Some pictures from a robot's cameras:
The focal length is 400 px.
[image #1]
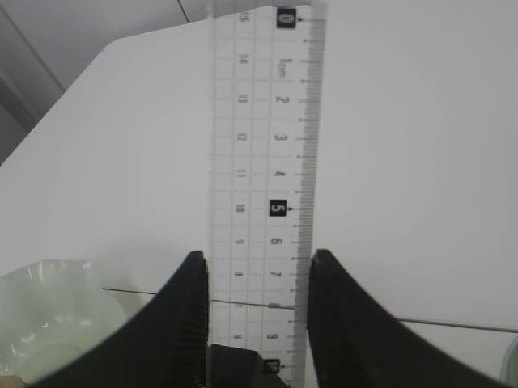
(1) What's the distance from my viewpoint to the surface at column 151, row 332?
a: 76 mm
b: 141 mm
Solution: a
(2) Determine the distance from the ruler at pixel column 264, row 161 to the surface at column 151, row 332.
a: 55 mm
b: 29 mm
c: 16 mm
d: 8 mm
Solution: a
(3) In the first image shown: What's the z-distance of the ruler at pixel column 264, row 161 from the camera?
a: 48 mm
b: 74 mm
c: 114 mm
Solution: c
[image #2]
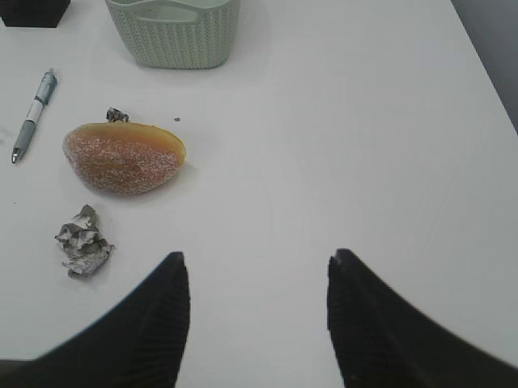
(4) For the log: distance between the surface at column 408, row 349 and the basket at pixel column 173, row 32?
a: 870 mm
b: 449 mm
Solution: b
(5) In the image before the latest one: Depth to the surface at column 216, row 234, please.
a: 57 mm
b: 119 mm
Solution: b
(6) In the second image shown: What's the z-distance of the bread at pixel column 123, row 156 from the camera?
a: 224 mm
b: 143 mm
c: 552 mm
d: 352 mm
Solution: d
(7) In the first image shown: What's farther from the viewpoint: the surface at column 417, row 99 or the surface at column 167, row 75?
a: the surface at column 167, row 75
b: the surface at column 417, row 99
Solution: a
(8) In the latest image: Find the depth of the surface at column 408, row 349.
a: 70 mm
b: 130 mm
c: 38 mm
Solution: a
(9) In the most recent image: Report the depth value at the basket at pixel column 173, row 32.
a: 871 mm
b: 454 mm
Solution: b
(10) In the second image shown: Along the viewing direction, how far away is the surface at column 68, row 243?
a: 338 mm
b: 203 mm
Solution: a
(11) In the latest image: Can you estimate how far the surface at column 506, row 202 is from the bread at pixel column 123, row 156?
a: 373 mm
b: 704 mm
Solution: a
